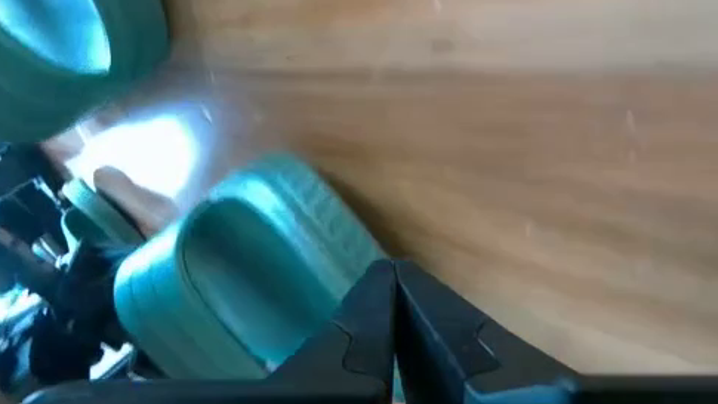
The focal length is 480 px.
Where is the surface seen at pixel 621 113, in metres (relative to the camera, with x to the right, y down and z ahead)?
(0.042, -0.014, 0.078)

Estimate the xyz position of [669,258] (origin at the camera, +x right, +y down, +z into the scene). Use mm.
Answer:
(57, 10, 89)

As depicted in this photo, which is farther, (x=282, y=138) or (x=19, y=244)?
(x=19, y=244)

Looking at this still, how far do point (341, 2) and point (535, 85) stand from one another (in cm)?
4.6

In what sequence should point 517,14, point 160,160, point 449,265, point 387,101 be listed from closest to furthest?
point 517,14 < point 387,101 < point 449,265 < point 160,160

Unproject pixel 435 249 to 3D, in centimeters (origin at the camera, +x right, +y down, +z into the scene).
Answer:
(2.2, 1.3, 13.8)

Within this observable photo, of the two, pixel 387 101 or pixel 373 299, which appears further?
pixel 387 101

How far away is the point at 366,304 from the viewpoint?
0.08m

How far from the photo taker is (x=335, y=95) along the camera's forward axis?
12.6cm

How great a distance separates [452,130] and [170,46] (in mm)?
118

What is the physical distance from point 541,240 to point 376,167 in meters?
0.05

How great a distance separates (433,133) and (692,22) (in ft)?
0.18

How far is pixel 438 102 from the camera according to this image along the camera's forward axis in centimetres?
10.3

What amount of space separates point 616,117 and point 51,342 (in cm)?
36.6

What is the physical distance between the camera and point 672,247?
3.42 inches

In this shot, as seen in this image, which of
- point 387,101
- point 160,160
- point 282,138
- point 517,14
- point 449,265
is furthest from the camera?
point 160,160

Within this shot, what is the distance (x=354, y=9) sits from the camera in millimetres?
103

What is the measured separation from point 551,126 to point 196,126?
0.16 metres

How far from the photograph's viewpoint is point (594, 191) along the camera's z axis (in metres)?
0.09

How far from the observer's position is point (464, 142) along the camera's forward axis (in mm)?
105

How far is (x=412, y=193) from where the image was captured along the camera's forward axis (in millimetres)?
129

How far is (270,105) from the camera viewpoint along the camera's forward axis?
5.96 inches

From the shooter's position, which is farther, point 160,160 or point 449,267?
point 160,160
